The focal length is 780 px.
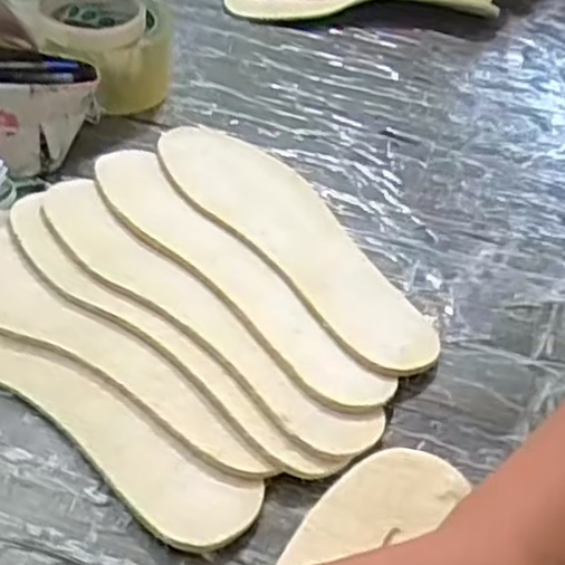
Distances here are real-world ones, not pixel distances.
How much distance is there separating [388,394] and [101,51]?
1.117 feet

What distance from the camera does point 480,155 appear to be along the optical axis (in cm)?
64.5

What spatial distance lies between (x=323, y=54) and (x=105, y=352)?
0.42 m

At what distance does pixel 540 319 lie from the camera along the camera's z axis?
516 mm

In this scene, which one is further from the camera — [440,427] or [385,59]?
[385,59]

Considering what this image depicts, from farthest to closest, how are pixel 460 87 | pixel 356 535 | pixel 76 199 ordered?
pixel 460 87, pixel 76 199, pixel 356 535

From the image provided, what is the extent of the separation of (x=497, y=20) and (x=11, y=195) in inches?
21.15

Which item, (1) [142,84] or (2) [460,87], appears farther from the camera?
(2) [460,87]

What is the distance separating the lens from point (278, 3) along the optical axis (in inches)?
30.22

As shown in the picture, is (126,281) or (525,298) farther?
(525,298)

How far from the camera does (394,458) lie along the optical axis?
0.40 metres

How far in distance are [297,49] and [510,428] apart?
0.43 m

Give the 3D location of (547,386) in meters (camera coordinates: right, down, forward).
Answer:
(0.155, 0.060, 0.476)

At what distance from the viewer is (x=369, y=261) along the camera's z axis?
54.0 cm

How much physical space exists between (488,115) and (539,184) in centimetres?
9.7

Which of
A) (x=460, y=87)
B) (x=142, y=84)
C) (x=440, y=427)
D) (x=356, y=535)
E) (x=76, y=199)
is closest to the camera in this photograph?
(x=356, y=535)

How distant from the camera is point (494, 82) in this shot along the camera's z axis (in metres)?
0.73

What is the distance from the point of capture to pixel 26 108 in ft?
1.73

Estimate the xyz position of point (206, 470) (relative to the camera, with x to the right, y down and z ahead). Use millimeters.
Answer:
(-39, 94, 401)

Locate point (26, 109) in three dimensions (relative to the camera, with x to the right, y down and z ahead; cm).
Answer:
(-18.0, -12.1, 52.9)

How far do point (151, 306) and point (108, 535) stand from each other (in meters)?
0.13

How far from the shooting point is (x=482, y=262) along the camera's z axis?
0.55 meters

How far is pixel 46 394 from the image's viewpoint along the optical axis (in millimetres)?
421
